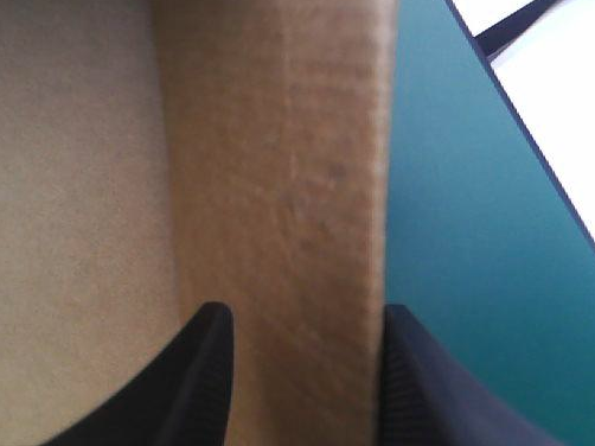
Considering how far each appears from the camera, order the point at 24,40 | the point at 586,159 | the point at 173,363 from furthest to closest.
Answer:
the point at 586,159, the point at 24,40, the point at 173,363

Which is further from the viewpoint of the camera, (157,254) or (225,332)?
(157,254)

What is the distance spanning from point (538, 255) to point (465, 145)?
4.2 centimetres

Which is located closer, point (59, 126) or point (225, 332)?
point (225, 332)

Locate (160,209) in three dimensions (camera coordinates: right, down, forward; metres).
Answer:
(-0.042, -0.004, 0.181)

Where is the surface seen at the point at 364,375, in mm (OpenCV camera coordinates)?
(13, 28, 112)

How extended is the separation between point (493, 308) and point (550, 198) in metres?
0.039

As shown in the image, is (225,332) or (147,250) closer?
(225,332)

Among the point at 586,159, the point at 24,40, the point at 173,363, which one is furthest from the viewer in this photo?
the point at 586,159

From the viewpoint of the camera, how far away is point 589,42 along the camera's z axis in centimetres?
19.6

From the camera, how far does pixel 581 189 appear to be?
204 millimetres

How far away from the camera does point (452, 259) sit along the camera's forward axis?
18.7cm

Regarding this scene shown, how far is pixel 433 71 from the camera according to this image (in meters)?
0.175

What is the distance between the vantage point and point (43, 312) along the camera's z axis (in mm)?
192

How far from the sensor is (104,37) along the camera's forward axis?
16.5cm

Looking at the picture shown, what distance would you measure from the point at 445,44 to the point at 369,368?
0.107 meters

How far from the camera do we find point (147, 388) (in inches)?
3.40

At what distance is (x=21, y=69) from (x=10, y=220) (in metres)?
0.046

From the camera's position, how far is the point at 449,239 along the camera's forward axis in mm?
185

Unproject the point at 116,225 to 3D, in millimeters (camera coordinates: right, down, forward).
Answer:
(-56, 1, 183)

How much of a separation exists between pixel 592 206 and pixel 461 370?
138 mm

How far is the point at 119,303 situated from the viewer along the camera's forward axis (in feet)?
0.627
